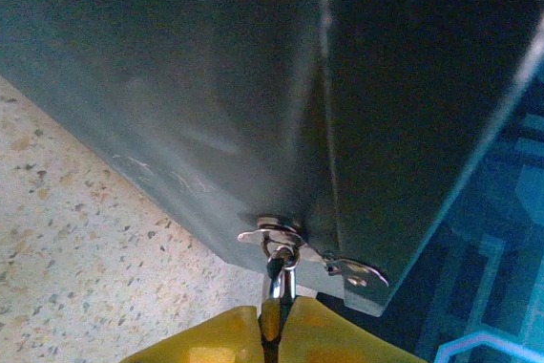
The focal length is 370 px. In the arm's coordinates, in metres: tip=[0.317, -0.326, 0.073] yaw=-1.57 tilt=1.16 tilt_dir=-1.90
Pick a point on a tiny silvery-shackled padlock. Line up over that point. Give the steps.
Tiny silvery-shackled padlock: at (280, 283)
Where the gripper would land: (91, 242)
Gap right in the image ~ 0.009 m
Gap up in the image ~ 0.004 m
Image right, in the arm's axes = (cos(yaw), sin(yaw)) = (cos(-1.57), sin(-1.57)) = (0.001, -1.000)
Image up, in the arm's axes = (-sin(yaw), cos(yaw)) = (1.000, 0.001)
Move = gap right * image right + gap up * image up = 0.009 * (0.001, -1.000) + 0.004 * (1.000, 0.001) = (0.004, -0.009) m
New position = tip + move = (0.317, -0.326) + (0.004, -0.009) = (0.321, -0.335) m
Length of the move = sqrt(0.004**2 + (-0.009)**2) = 0.010 m
Already lined up (within 0.02 m)? 0.010 < 0.02, so yes
